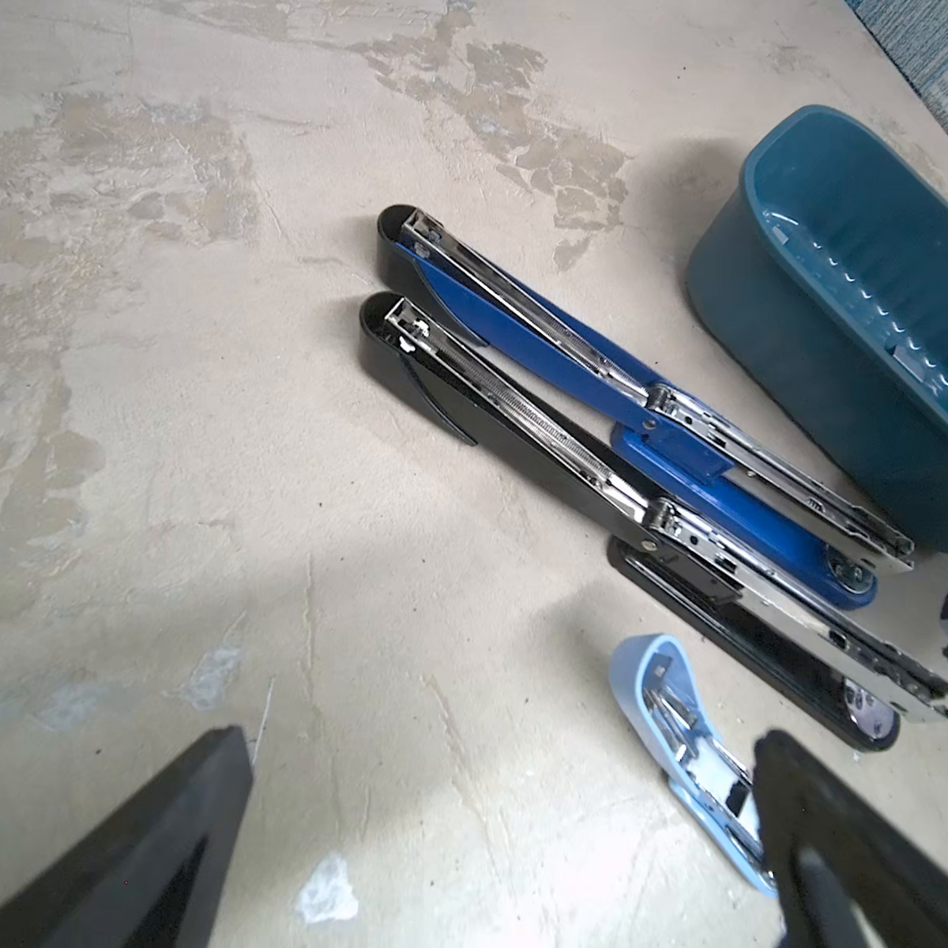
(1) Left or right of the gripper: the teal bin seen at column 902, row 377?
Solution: right
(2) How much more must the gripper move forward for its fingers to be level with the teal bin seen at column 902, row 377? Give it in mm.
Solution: 167 millimeters
